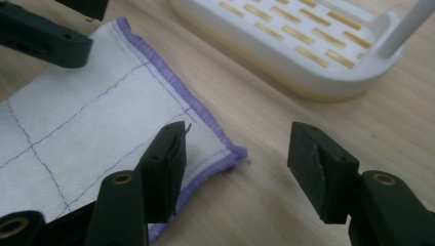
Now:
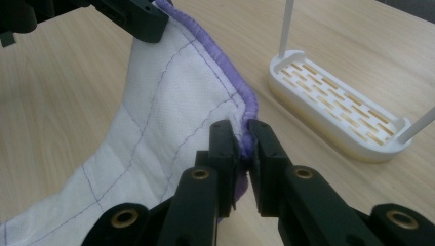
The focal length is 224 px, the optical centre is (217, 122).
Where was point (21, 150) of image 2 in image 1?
out of view
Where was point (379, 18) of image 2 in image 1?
out of view
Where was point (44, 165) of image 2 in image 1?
out of view
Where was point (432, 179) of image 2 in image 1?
[433, 110]
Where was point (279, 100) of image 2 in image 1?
[188, 26]
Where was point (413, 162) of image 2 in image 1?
[403, 87]
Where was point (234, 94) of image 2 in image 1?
moved
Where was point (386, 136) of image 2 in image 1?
[358, 52]
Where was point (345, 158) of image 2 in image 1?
[295, 101]
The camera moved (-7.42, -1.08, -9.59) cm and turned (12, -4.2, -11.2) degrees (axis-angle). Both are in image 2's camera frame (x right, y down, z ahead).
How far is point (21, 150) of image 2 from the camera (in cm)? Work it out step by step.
Match in image 1: out of view, so can't triangulate
Depth: about 26.0 cm
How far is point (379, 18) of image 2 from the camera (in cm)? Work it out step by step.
Match in image 1: out of view, so can't triangulate
Depth: about 35.0 cm
